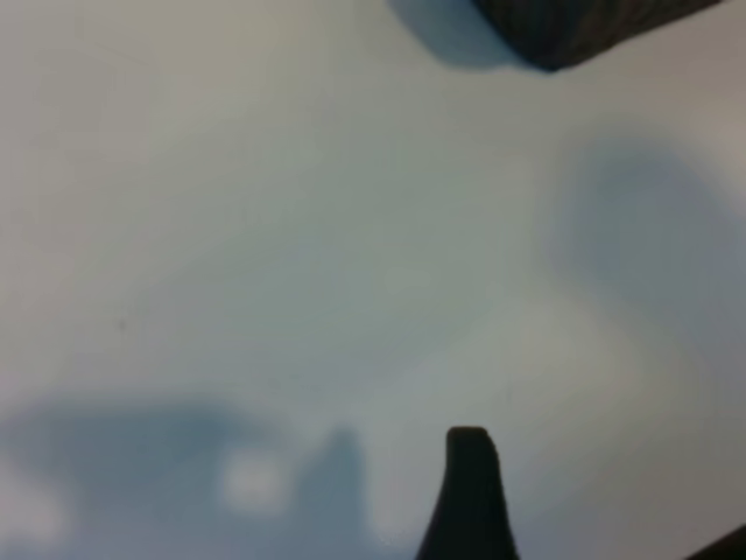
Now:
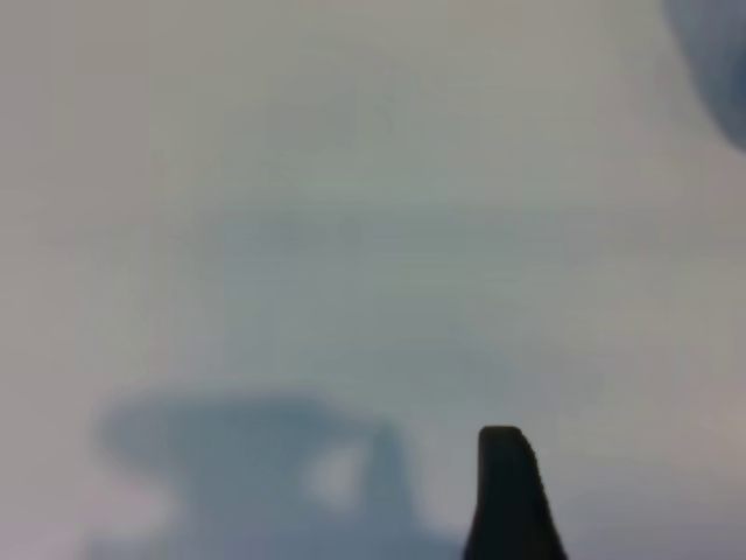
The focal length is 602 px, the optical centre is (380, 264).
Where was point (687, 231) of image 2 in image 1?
[480, 187]
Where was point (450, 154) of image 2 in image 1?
[242, 192]
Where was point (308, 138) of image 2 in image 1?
[90, 227]
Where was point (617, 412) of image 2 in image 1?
[469, 374]
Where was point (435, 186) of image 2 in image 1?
[238, 230]
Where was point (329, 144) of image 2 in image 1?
[115, 225]
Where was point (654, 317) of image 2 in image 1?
[475, 278]
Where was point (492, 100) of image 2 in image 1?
[264, 122]
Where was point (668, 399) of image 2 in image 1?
[508, 345]
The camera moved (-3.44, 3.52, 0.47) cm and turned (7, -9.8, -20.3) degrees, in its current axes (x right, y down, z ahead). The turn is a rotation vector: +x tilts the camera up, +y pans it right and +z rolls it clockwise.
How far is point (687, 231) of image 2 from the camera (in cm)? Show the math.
Same point in image 1: (480, 187)
Lens distortion: small
With the camera's turn undone = (480, 187) rotated by (-7, 9.8, 20.3) degrees = (596, 317)
Shift in x = 596 - 687 = -91 px
Pixels from centre = 596 - 380 = 216 px
Depth = (focal length * move right - pixels from centre * move ahead) / shift = (602 * (-3.44) - 216 * 0.47) / (-91) = (-2070.88 - 101.52) / (-91) = -2172.4 / (-91) = 23.9 cm
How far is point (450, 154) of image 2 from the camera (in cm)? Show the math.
Same point in image 1: (242, 192)
Lens distortion: small
With the camera's turn undone = (242, 192) rotated by (-7, 9.8, 20.3) degrees = (366, 241)
Shift in y = 241 - 154 = 87 px
Pixels from centre = 241 - 264 = -23 px
Depth = (focal length * move down - pixels from centre * move ahead) / shift = (602 * 3.52 - (-23) * 0.47) / 87 = (2119.04 - (-10.81)) / 87 = 2129.85 / 87 = 24.5 cm
